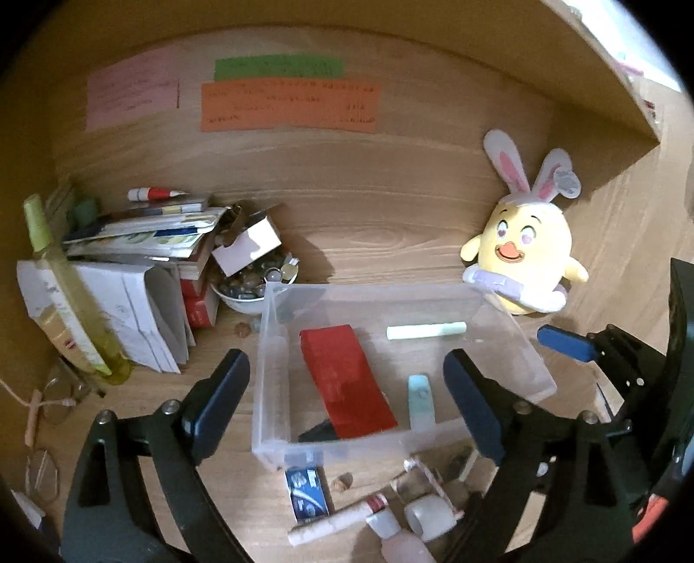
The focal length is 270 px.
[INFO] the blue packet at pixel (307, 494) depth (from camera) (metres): 0.160
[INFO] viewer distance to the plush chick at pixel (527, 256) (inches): 11.8
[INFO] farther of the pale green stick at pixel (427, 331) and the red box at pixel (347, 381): pale green stick
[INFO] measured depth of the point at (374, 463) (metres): 0.194
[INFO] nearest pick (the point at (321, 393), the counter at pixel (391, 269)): point at (321, 393)
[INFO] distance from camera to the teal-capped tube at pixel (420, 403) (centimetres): 23.2
